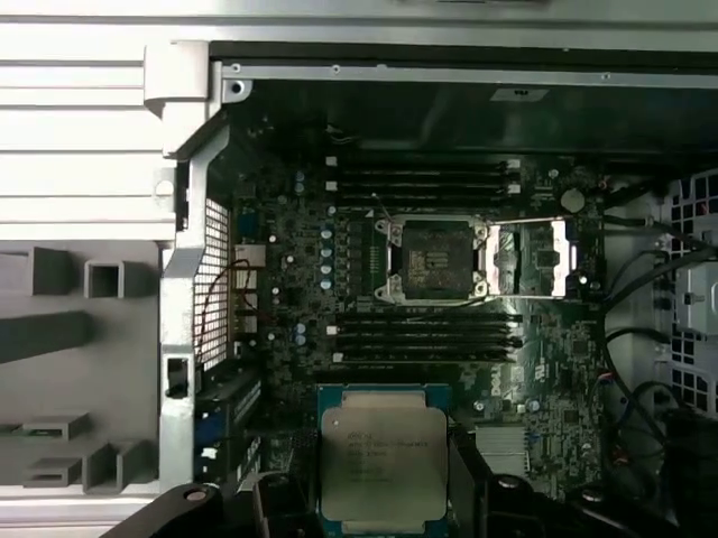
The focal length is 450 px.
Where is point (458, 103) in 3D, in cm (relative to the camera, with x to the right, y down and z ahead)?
(6.0, -10.1, 26.3)

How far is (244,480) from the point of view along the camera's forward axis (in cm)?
30.6

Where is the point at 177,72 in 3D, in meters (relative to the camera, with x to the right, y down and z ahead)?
(-0.089, -0.100, 0.219)

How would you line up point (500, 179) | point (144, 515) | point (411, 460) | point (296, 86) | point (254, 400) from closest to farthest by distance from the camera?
1. point (144, 515)
2. point (411, 460)
3. point (296, 86)
4. point (254, 400)
5. point (500, 179)

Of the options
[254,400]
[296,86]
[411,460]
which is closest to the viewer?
[411,460]

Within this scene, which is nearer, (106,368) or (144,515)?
(144,515)

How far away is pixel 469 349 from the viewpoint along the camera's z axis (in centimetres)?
37.0

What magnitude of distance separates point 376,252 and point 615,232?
21.5 cm

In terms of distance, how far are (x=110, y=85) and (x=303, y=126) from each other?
0.668 ft

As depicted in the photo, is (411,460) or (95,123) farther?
(95,123)

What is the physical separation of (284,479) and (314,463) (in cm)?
3.2

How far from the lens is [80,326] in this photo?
0.37 meters

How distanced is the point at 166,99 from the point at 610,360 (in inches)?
14.70

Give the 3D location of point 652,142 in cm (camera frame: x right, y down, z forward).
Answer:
(23.2, -10.3, 34.6)

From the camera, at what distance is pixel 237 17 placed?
39.2 centimetres

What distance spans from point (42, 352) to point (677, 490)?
0.49 meters

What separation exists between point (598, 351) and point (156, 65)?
0.38m

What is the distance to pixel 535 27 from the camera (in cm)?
40.2

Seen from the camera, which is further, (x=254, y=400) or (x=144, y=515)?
(x=254, y=400)

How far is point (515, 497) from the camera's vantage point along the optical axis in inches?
4.20

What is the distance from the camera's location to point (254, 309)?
13.88 inches

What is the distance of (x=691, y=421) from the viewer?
310 mm

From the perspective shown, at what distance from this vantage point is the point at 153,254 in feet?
1.26
